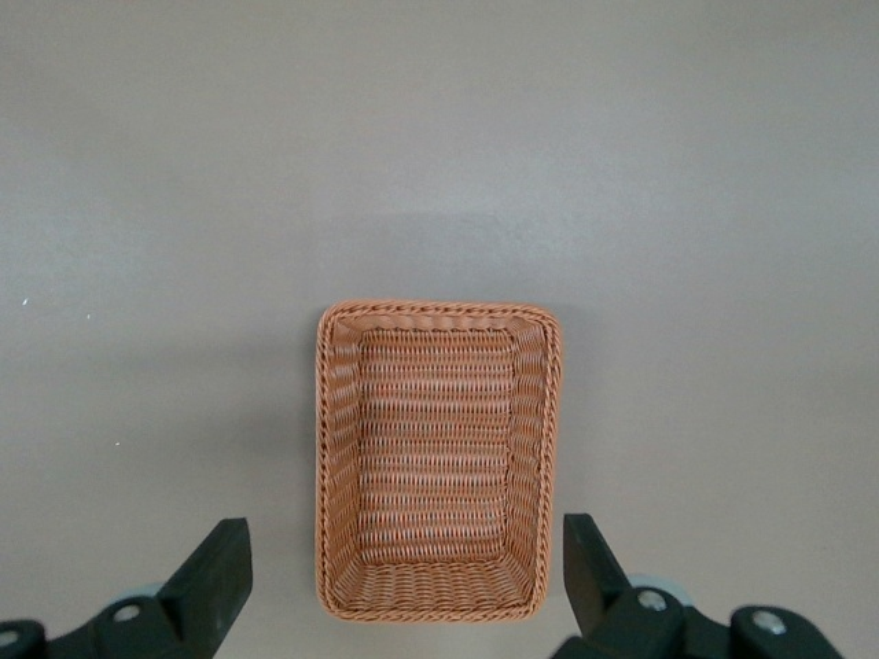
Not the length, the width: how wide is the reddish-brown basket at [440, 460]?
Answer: approx. 24.0cm
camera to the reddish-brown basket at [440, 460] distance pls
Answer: approx. 59.9cm
